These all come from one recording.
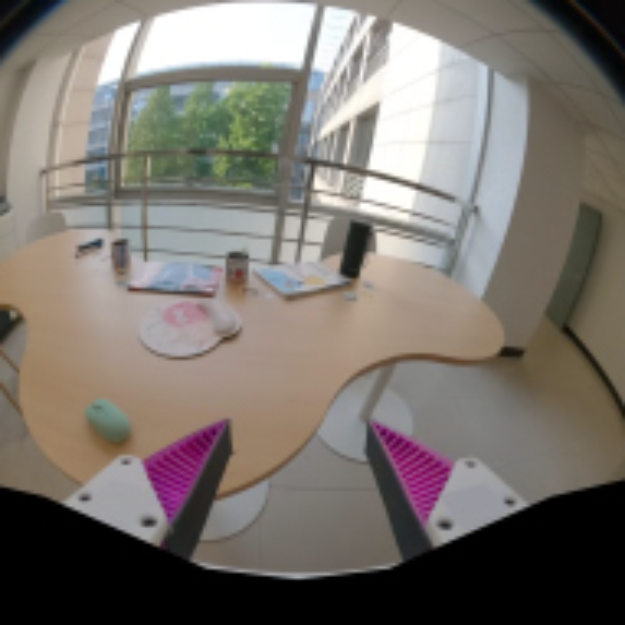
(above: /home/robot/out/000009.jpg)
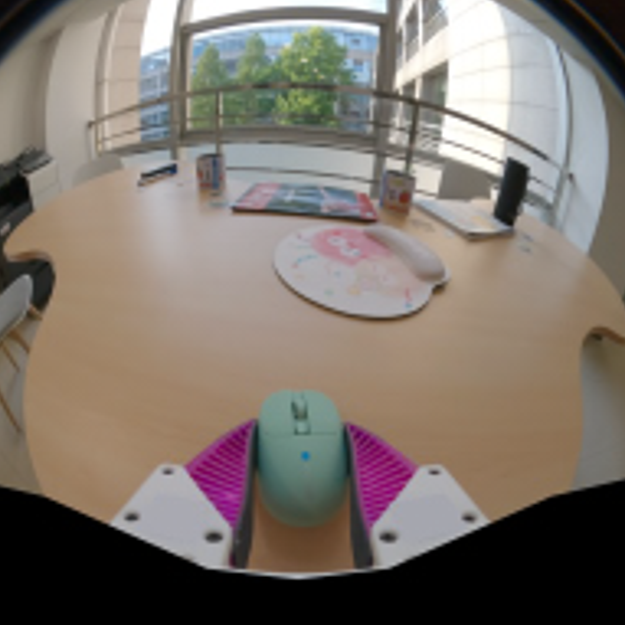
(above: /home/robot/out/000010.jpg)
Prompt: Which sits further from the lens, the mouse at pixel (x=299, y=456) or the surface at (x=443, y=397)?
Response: the surface at (x=443, y=397)

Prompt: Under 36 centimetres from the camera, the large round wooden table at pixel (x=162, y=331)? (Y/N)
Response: Y

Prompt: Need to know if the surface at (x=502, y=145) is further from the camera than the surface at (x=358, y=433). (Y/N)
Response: Y

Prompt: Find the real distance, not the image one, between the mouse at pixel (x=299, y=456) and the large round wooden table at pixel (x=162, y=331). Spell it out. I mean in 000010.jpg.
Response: twenty-one centimetres

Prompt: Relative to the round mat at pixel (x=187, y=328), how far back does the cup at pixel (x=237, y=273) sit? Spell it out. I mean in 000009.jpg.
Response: twenty-one centimetres

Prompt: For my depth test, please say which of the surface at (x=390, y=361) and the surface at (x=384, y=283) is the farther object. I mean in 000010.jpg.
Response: the surface at (x=384, y=283)

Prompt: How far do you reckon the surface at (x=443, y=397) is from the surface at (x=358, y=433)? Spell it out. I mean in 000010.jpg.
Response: fourteen centimetres

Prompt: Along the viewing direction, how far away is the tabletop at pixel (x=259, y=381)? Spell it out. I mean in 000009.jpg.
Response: fifty-four centimetres

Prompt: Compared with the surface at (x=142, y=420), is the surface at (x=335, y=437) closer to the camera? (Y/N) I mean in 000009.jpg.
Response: N

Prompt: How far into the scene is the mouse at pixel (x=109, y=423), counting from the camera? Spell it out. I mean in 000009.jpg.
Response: thirty-four centimetres

